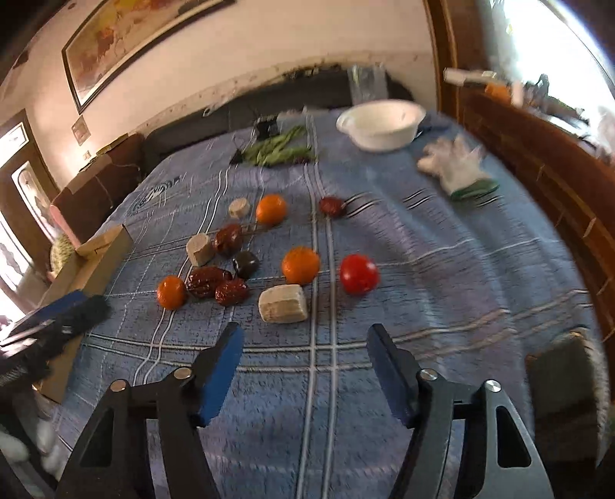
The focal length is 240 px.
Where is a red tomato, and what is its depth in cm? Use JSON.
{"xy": [359, 276], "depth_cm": 16.4}
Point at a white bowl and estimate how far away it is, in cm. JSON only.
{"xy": [379, 125], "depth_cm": 36.6}
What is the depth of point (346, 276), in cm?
16.9
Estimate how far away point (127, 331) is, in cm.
20.1
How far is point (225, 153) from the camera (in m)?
0.518
